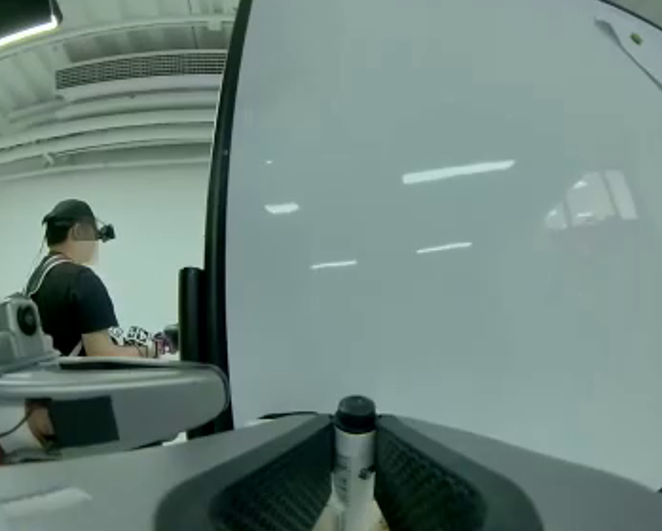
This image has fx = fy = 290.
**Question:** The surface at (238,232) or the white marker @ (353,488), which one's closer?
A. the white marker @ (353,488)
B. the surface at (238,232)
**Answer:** A.

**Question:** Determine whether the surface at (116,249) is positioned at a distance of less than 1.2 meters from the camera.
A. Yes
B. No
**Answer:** B.

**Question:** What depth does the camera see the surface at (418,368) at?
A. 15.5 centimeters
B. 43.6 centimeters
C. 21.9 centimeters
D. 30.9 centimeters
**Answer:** C.

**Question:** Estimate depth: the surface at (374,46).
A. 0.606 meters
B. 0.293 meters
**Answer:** B.

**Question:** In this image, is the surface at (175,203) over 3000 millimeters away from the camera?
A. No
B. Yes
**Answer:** A.

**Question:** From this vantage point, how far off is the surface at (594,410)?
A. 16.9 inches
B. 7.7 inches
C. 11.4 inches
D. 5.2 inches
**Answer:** B.

